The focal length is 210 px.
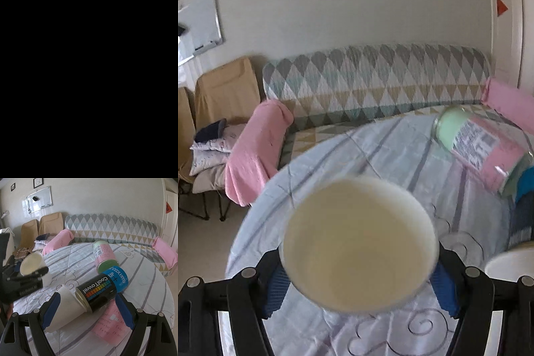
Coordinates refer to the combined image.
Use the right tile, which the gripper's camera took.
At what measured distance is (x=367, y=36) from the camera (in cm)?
111.0

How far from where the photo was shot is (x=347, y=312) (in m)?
0.068

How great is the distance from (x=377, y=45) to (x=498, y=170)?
4.168 feet

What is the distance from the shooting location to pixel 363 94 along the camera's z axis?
113.7cm

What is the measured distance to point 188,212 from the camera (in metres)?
1.120

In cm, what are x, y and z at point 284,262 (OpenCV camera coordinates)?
(-3.1, 3.7, 8.0)

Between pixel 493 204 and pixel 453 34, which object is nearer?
pixel 493 204

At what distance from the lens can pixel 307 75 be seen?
1050mm

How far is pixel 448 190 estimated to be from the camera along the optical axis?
0.724 ft

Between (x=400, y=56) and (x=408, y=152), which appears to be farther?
(x=400, y=56)

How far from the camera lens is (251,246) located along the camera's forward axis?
186 millimetres

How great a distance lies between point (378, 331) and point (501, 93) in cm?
154.9

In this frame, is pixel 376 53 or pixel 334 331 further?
pixel 376 53

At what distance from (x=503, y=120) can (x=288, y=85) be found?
134.1cm

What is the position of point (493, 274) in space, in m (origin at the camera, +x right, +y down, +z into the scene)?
(0.089, 0.063, 0.101)

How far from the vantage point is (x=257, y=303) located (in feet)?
0.202

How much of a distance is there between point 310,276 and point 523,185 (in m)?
0.207
